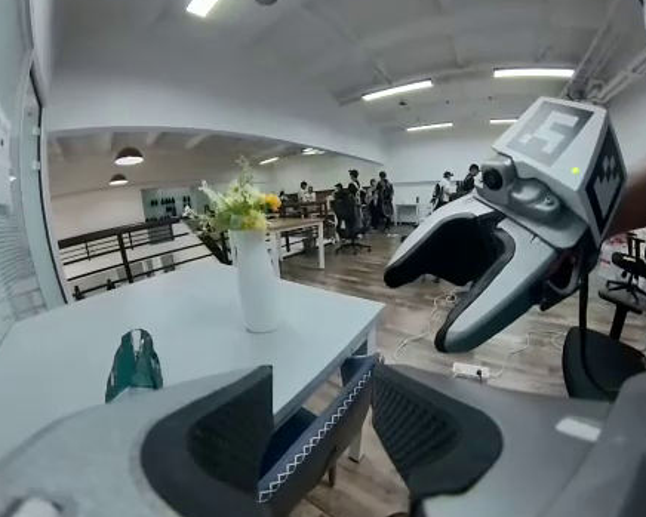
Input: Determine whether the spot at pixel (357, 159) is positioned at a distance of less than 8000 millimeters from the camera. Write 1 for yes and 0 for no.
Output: 1
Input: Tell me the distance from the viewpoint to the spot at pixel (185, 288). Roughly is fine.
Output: approx. 78 centimeters
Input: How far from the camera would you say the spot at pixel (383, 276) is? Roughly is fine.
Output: approx. 287 centimeters
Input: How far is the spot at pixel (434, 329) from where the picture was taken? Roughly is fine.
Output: approx. 164 centimeters
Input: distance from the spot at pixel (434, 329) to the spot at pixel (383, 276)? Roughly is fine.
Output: approx. 128 centimeters
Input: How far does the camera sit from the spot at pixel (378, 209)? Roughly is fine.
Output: approx. 554 centimeters
